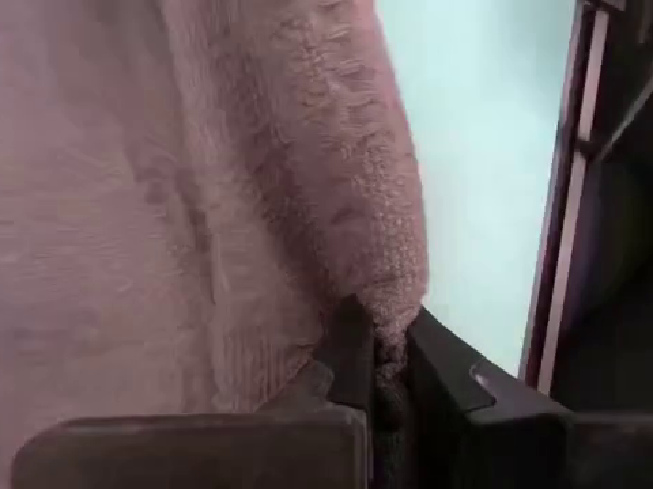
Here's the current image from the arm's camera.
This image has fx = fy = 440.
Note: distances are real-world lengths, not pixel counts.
| point [304, 64] to point [169, 99] straight line | 3.8 centimetres |
| depth at the towel located at [384, 319] | 9.2 centimetres |
| point [3, 30] depth estimate | 10.5 centimetres |
| depth reading for point [304, 64] | 10.0 centimetres |
| point [215, 101] camera distance | 11.2 centimetres |
| depth at point [120, 121] | 11.4 centimetres |
| point [31, 83] camera distance | 10.8 centimetres |
